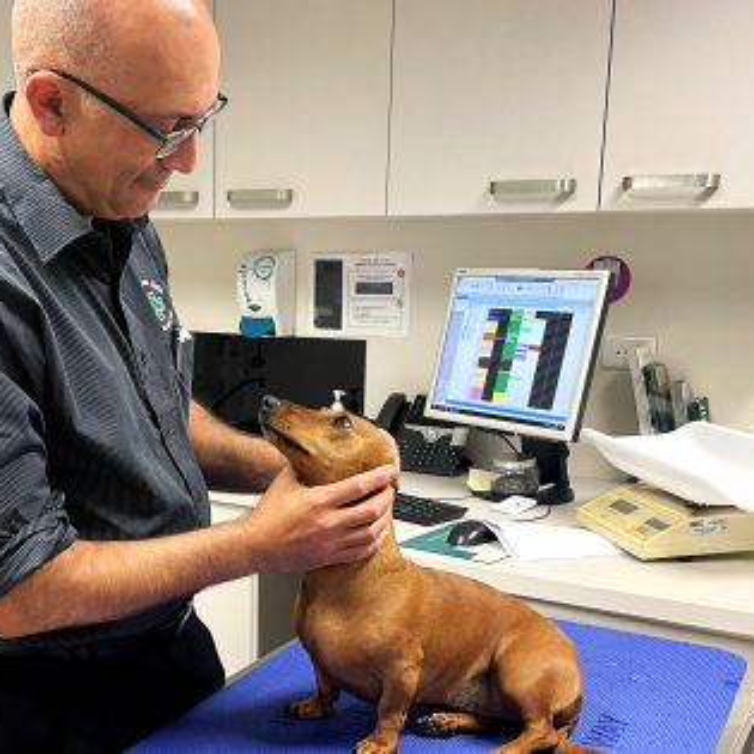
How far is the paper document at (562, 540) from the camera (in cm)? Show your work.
Opposite edges: (499, 543), (618, 549)
True span ~ 21.7 cm
Span in pixels = sqrt((618 - 499)**2 + (549 - 543)**2) = 119 px
Focal length ~ 930 px
Distance from the camera = focal length * true span / span in pixels = 930 * 21.7 / 119 = 169.6 cm
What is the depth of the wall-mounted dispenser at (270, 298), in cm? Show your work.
Opposite edges: (266, 249), (266, 336)
True span ~ 23.9 cm
Span in pixels = 336 - 249 = 87 px
Distance from the camera = focal length * true span / span in pixels = 930 * 23.9 / 87 = 255.5 cm
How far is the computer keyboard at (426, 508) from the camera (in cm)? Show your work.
Opposite edges: (394, 503), (463, 517)
True span ~ 14.5 cm
Span in pixels = sqrt((463 - 394)**2 + (517 - 503)**2) = 70 px
Distance from the camera = focal length * true span / span in pixels = 930 * 14.5 / 70 = 192.6 cm
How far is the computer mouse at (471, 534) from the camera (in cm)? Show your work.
Opposite edges: (446, 540), (496, 536)
True span ~ 9.4 cm
Span in pixels = sqrt((496 - 446)**2 + (540 - 536)**2) = 50 px
Distance from the camera = focal length * true span / span in pixels = 930 * 9.4 / 50 = 174.8 cm
